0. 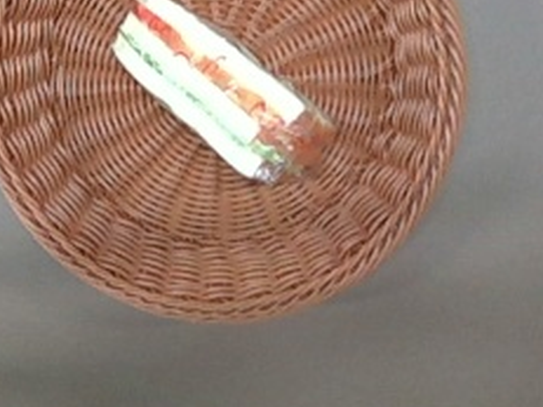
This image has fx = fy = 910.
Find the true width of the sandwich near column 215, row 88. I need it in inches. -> About 2.0 inches
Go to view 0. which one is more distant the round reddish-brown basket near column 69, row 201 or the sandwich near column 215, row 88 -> The round reddish-brown basket
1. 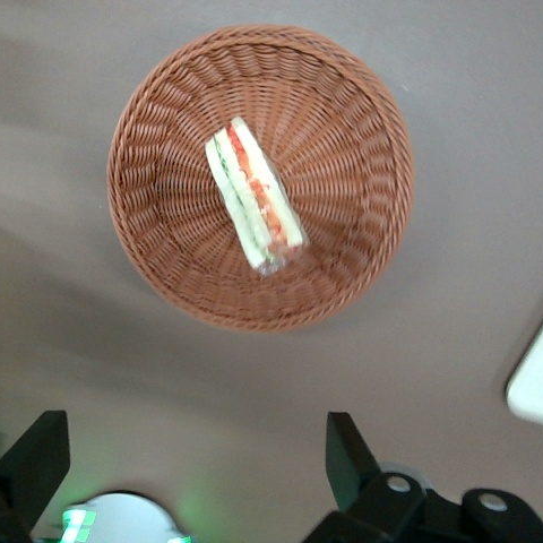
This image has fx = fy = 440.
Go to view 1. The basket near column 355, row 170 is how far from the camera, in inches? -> About 17.6 inches
